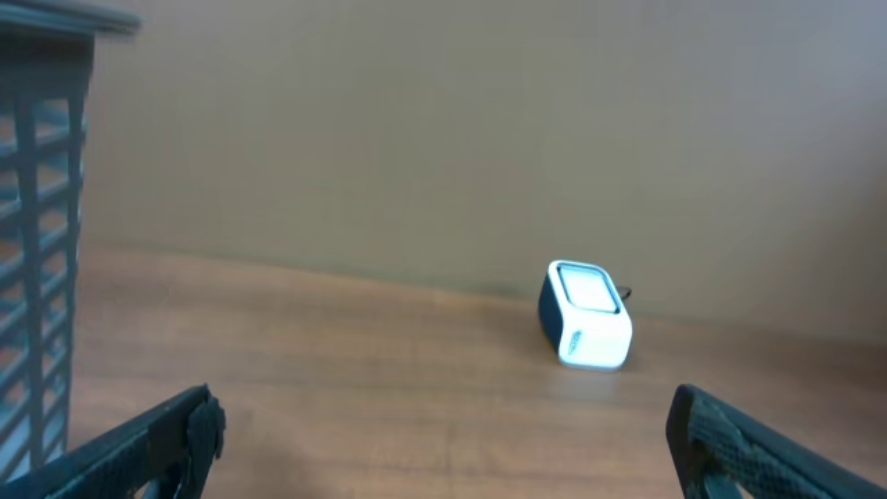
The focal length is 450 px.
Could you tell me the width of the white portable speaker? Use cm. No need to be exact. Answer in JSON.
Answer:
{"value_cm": 11}
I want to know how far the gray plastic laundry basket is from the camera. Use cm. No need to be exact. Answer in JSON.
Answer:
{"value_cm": 15}
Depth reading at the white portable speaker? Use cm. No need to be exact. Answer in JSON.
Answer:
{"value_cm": 53}
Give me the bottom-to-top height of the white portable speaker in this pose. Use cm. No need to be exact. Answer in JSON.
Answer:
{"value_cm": 9}
